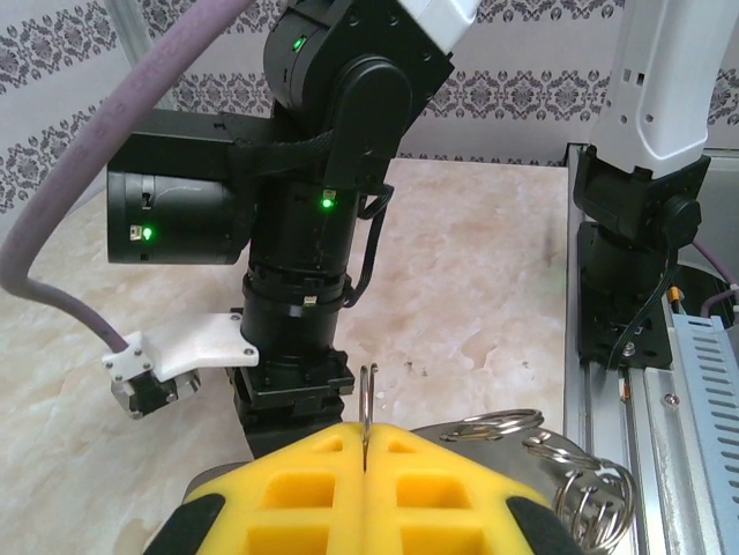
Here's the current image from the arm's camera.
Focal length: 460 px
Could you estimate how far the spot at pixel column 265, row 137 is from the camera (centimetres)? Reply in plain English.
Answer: Looks like 21.0 cm.
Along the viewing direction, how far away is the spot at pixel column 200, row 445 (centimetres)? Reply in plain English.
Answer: Around 36.6 cm.
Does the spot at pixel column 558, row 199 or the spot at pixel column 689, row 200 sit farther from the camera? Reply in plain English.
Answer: The spot at pixel column 558, row 199, by depth.
